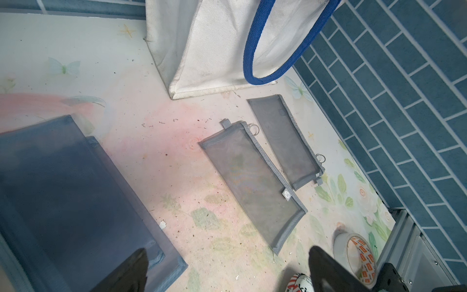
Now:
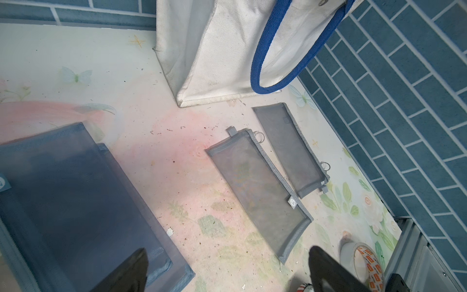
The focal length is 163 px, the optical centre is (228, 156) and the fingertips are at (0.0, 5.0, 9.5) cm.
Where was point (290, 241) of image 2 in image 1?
[284, 232]
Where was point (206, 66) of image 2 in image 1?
[197, 56]
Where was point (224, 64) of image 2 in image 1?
[216, 53]
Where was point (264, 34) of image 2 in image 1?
[255, 20]
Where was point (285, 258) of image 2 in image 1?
[278, 249]
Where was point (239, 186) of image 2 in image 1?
[233, 179]
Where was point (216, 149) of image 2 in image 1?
[210, 142]
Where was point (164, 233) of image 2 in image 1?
[156, 226]
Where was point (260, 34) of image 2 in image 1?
[251, 20]
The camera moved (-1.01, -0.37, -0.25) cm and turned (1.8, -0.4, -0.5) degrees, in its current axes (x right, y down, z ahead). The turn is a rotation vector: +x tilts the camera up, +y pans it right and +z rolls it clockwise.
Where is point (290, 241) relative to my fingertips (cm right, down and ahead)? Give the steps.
Same point in image 1: (284, 232)
Lens distortion: small
Corrected for the turn = (284, 232) rotated by (-1.8, 0.4, 0.5) degrees = (285, 239)
Parallax in x = 285 - 290 = -5 px, too small to triangulate
Depth ~ 30.7 cm
Right of the camera ~ 11.7 cm
Down from the camera ~ 14.9 cm
From the fingertips = (right, down, depth) - fingertips = (11.7, 14.9, 30.7) - (0.0, 5.0, 9.5) = (11.7, 9.9, 21.2) cm
Is that point where the fingertips would close? no
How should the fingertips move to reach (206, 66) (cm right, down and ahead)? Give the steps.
Same point in image 1: (197, 56)
Lens distortion: small
Corrected for the turn = (197, 56) rotated by (-1.8, 0.4, 0.5) degrees = (200, 63)
Parallax in x = 200 - 206 = -6 px, too small to triangulate
Depth ~ 27.3 cm
Right of the camera ~ -3.7 cm
Down from the camera ~ -14.0 cm
From the fingertips = (right, down, depth) - fingertips = (-3.7, -14.0, 27.3) - (0.0, 5.0, 9.5) = (-3.7, -19.0, 17.8) cm
Is that point where the fingertips would close? no
